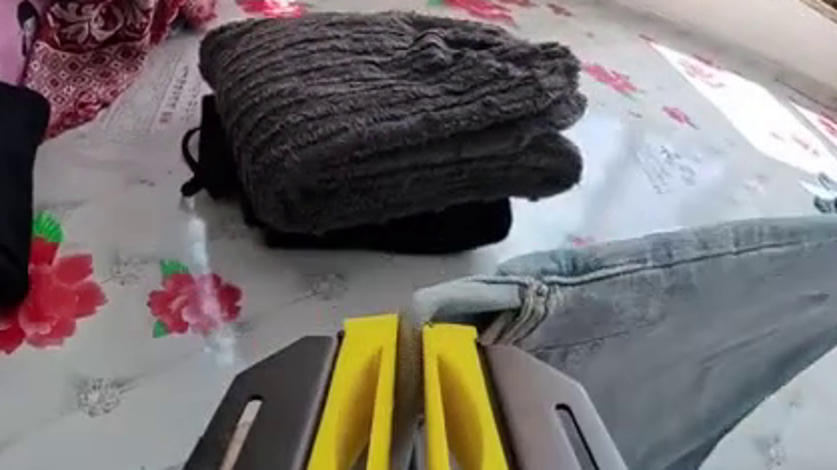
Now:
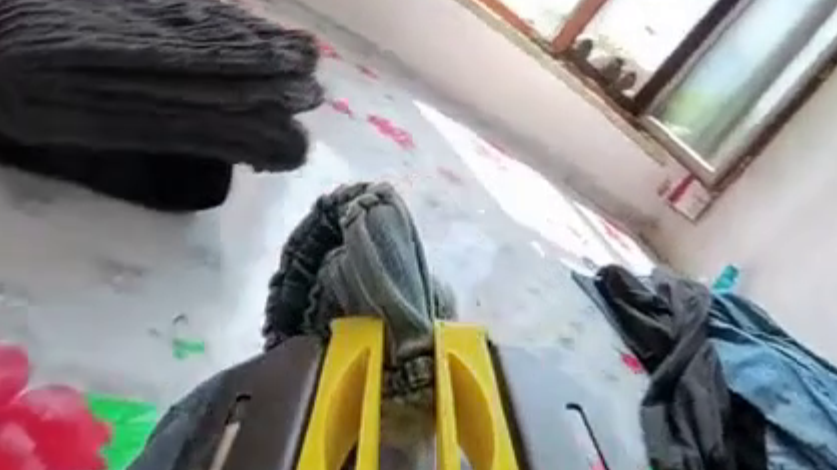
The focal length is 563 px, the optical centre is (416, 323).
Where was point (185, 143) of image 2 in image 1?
[465, 194]
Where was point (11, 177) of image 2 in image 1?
[297, 261]
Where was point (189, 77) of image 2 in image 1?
[466, 136]
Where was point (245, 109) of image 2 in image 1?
[521, 148]
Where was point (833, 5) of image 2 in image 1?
out of view
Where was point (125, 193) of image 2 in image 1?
[411, 245]
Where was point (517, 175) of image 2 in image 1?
[734, 88]
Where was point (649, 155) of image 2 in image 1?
out of view
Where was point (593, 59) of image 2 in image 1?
out of view
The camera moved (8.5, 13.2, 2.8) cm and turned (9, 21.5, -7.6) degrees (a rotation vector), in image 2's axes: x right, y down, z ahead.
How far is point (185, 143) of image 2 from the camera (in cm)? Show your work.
In image 1: (465, 194)
Lens distortion: too large to triangulate
Depth: about 51.9 cm
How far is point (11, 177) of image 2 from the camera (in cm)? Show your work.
In image 1: (297, 261)
Lens distortion: too large to triangulate
Depth: about 45.7 cm
